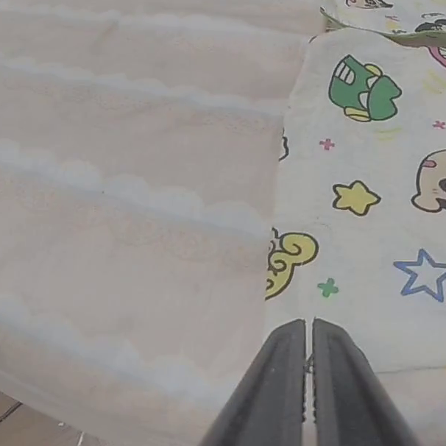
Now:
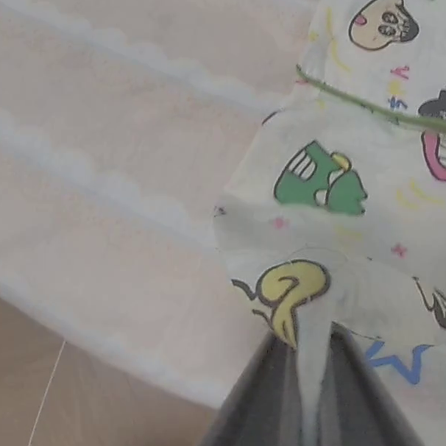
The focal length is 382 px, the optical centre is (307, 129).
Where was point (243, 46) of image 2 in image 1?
[235, 71]
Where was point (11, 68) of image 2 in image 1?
[16, 110]
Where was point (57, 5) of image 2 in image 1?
[60, 63]
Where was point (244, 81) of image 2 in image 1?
[240, 94]
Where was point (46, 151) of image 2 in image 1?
[51, 168]
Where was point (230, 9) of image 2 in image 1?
[218, 49]
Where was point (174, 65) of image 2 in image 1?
[174, 90]
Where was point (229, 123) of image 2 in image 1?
[232, 124]
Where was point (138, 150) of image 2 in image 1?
[146, 155]
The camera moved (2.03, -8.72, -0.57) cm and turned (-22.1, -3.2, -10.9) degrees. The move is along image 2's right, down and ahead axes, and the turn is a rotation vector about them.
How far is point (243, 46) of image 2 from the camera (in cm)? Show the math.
In image 1: (235, 71)
Lens distortion: small
Corrected for the turn = (235, 71) rotated by (22.1, 3.2, 10.9) degrees = (277, -109)
Shift in y = -109 - 46 = -155 px
Pixels from centre = -109 - 129 = -238 px
Depth = (focal length × move down - pixels from centre × move ahead) / shift = (382 × (-8.72) - (-238) × (-0.57)) / (-155) = (-3331.04 - 135.66) / (-155) = -3466.7 / (-155) = 22.4 cm
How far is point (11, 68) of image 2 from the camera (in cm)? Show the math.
In image 1: (16, 110)
Lens distortion: too large to triangulate
Depth by eye ≈ 19.8 cm
